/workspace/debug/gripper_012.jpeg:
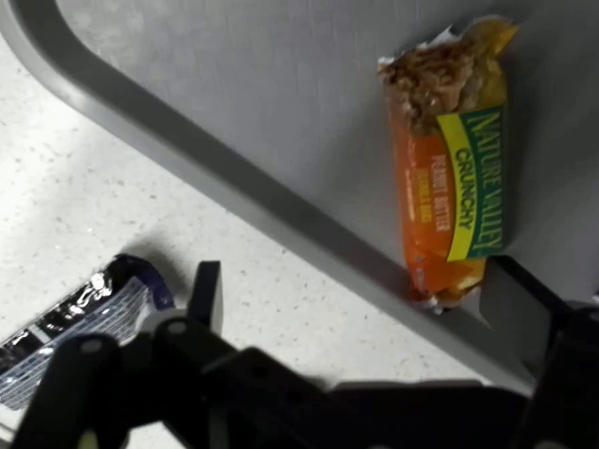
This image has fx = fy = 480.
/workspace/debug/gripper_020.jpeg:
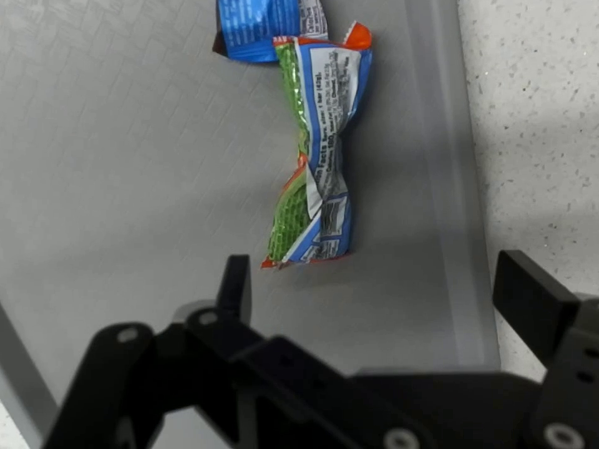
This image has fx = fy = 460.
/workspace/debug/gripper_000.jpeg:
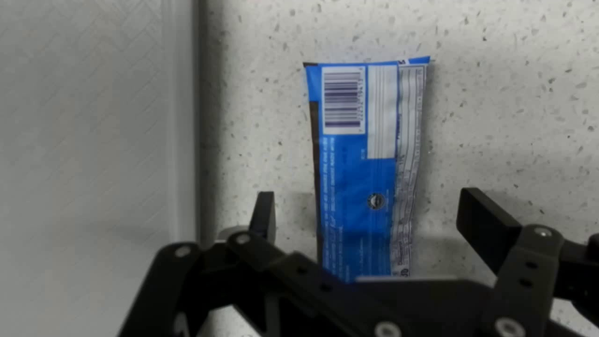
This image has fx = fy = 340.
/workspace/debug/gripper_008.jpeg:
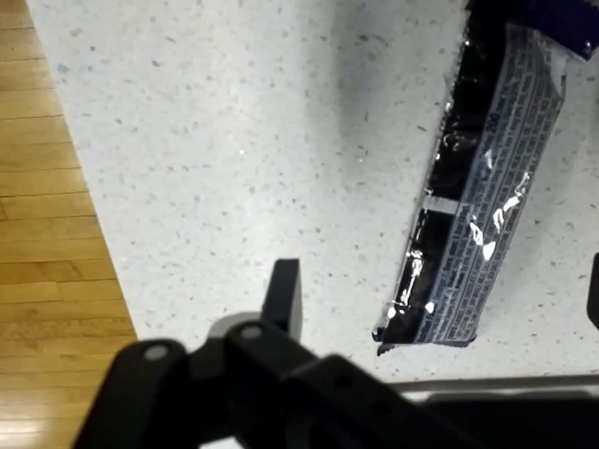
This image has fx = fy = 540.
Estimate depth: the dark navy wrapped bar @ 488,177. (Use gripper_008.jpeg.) The depth is 189 mm.
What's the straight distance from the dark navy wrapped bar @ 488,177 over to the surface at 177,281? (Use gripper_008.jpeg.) Around 142 mm.
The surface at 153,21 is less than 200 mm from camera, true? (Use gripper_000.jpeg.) yes
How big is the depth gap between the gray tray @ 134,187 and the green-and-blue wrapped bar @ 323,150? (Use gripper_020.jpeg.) Around 46 mm deeper.
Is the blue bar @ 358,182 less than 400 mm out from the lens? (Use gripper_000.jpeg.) yes
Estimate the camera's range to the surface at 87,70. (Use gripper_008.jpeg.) Somewhere near 204 mm.
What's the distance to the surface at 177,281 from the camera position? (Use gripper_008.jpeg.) Approximately 248 mm.
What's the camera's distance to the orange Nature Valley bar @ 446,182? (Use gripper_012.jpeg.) 199 mm or so.
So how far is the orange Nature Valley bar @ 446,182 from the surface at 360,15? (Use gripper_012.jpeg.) roughly 75 mm
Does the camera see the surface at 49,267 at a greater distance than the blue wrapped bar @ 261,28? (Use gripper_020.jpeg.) yes
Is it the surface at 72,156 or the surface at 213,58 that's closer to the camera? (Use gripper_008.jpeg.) I'd say the surface at 213,58.
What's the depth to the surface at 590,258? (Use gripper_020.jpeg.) The camera is 284 mm from the surface at 590,258.
